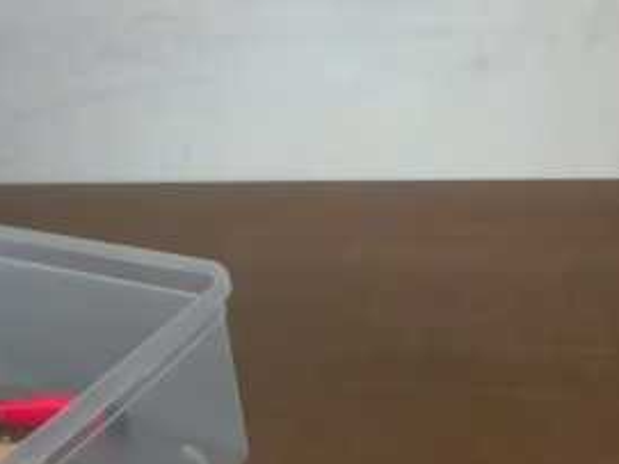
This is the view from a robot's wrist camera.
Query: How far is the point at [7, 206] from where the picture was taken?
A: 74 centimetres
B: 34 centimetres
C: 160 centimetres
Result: A
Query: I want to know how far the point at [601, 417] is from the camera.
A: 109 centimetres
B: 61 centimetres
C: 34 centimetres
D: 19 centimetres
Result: C
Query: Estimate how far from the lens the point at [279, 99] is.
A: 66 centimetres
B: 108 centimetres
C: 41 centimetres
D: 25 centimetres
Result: A
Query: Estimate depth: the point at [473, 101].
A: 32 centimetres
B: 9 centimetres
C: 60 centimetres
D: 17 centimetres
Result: C
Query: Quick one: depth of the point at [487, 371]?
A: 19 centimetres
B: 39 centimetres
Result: B
